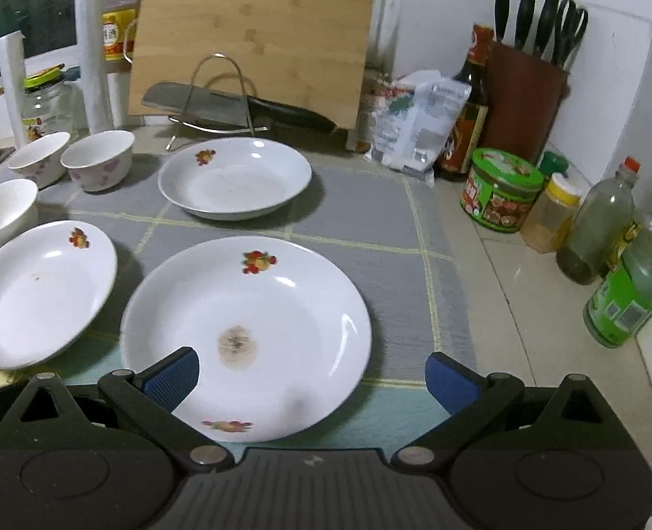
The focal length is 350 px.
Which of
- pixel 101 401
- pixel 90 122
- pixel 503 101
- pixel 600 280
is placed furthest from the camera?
pixel 90 122

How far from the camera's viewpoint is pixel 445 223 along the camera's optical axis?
417 mm

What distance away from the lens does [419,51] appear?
0.476 metres

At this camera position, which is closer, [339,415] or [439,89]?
[339,415]

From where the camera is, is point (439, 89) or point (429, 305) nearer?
point (429, 305)

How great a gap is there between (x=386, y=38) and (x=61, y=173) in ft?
1.805

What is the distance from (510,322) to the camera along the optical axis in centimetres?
30.7

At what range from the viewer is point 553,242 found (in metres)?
0.391

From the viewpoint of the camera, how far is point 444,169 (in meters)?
0.497

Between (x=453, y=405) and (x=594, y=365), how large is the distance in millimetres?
304

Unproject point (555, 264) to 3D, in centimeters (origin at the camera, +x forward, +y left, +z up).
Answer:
(39.3, -30.4, 0.2)

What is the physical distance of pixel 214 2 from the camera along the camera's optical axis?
1.264ft

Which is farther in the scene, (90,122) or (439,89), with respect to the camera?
(90,122)

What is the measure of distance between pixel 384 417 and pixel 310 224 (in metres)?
0.221

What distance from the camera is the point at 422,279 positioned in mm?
333

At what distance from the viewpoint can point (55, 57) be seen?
1.704ft

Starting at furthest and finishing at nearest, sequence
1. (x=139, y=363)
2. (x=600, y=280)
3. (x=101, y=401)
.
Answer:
(x=600, y=280) > (x=139, y=363) > (x=101, y=401)

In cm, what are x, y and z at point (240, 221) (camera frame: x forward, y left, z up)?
(36.8, 9.1, 4.7)

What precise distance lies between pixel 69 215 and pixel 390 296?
387 mm

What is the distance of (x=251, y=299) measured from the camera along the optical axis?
0.285 meters

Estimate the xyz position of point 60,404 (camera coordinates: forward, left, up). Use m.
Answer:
(0.058, 0.060, -0.032)

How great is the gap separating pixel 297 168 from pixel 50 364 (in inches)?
13.60

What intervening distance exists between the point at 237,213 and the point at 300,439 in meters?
0.216
